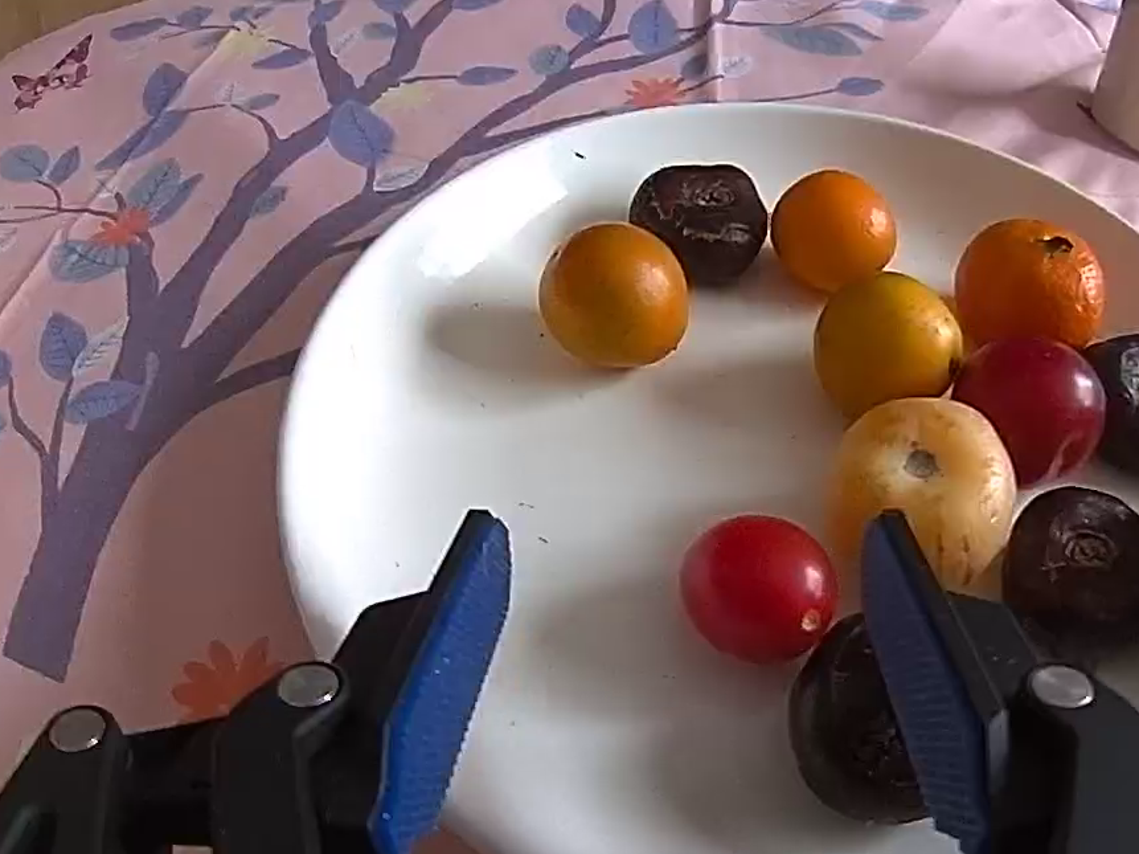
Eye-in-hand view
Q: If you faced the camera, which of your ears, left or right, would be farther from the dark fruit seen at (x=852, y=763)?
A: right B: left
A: A: right
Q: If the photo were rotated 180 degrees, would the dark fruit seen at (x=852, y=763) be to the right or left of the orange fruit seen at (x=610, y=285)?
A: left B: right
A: A: left
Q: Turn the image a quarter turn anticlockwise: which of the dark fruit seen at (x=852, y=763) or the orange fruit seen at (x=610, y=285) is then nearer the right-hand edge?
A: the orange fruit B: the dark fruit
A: B: the dark fruit
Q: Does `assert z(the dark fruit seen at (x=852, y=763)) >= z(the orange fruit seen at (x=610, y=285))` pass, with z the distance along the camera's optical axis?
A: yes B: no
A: B: no
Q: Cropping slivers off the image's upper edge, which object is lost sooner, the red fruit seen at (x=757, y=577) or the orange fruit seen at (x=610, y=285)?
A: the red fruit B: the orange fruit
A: B: the orange fruit
